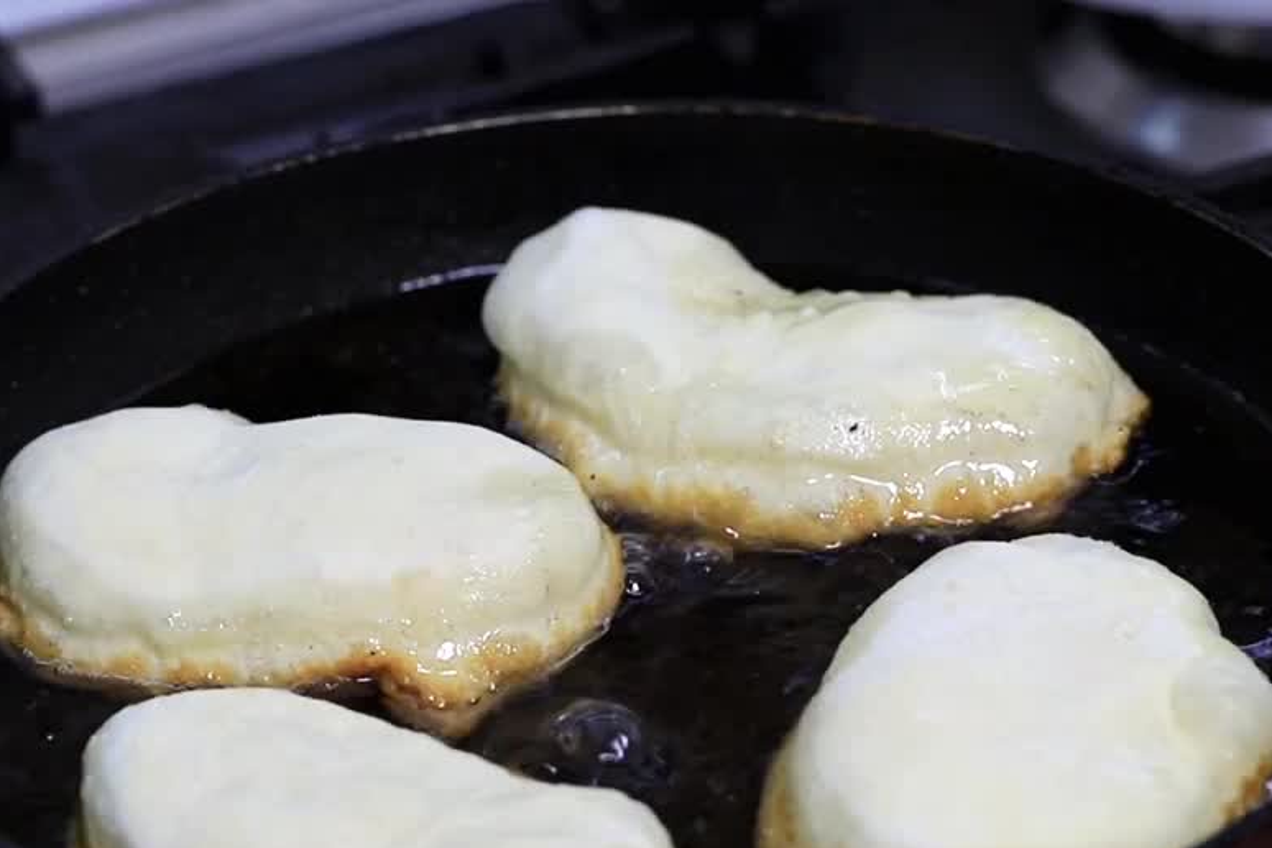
Tell me how long the pale uncooked dough near (792,391) is, end to end. Roughly is fine.

12 centimetres

